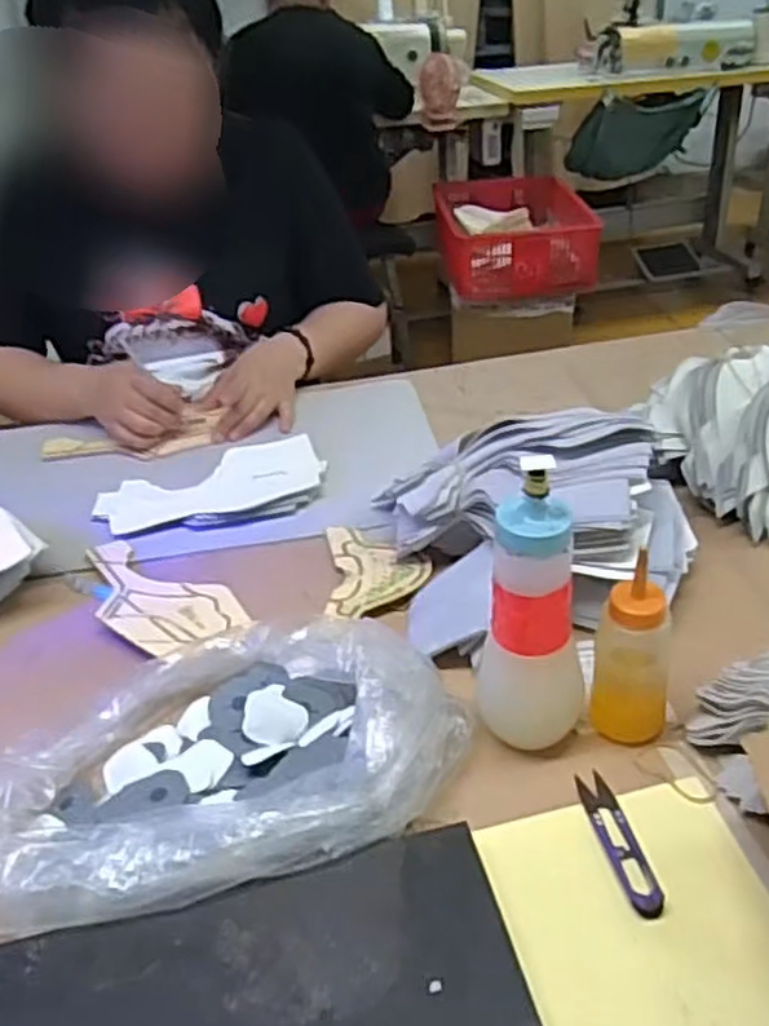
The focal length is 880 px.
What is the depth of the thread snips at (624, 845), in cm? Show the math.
Opposite edges: (576, 775), (649, 919)
Real span ≈ 9.6 cm
Span in pixels = √((649 − 576)² + (919 − 775)²) = 161 px
Depth = focal length × real span ÷ span in pixels = 880 × 9.6 ÷ 161 = 52.5 cm
